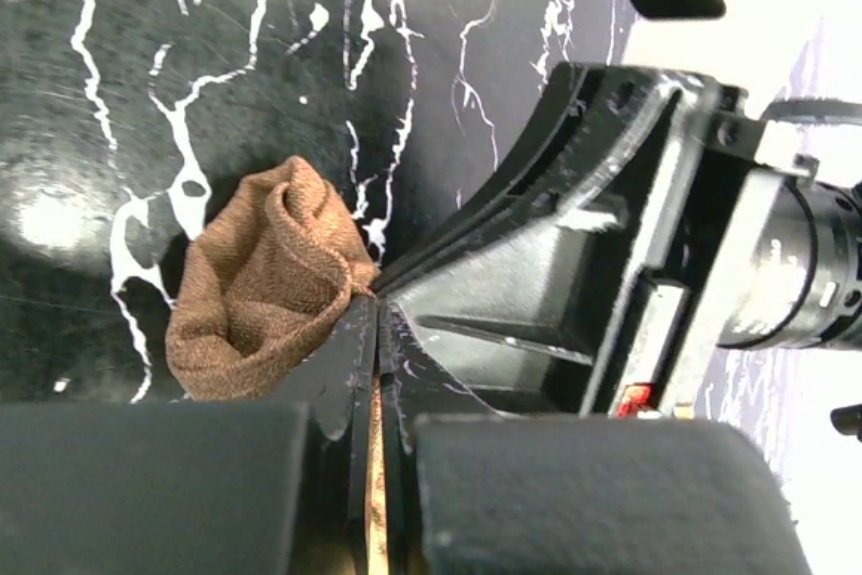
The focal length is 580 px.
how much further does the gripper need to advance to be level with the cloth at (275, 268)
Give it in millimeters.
~10 millimetres
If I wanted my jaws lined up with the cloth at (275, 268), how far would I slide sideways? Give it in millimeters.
Left by 27 millimetres
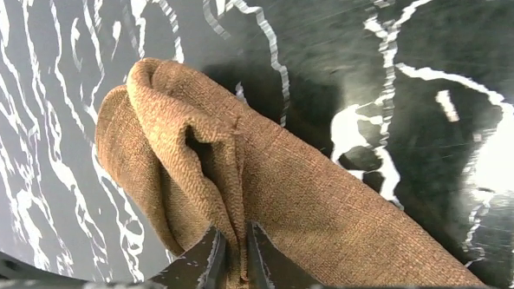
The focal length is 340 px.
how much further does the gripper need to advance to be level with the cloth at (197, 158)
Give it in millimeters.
~9 millimetres
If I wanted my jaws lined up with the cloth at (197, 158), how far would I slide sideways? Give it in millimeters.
Left by 14 millimetres
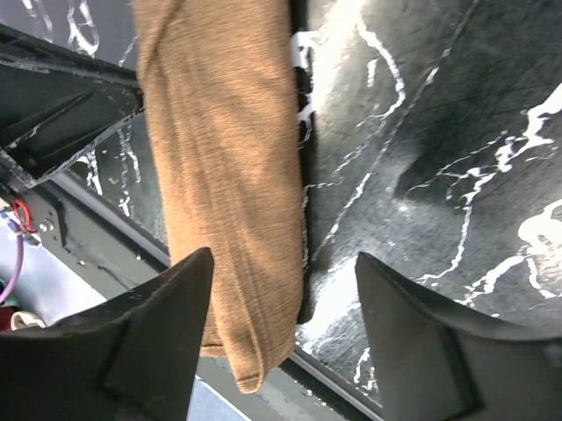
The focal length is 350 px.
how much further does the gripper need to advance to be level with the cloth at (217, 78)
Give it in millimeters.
~71 millimetres
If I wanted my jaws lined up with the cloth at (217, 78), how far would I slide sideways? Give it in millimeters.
Left by 29 millimetres
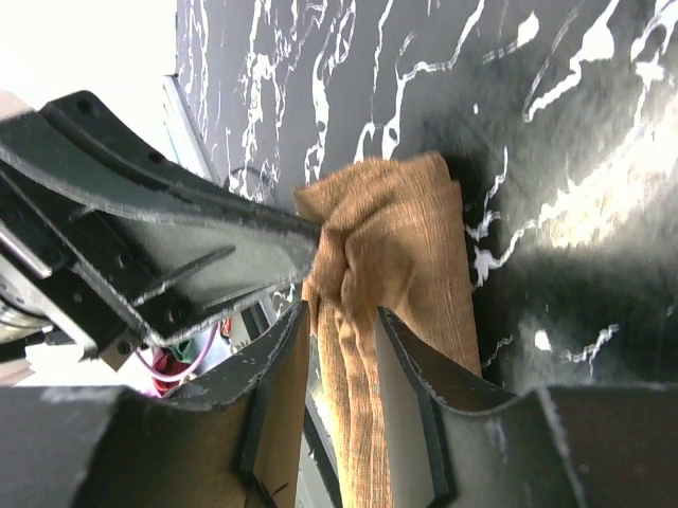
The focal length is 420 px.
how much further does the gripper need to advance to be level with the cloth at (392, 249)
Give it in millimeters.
~16 millimetres
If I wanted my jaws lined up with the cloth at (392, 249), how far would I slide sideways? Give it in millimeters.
Right by 19 millimetres
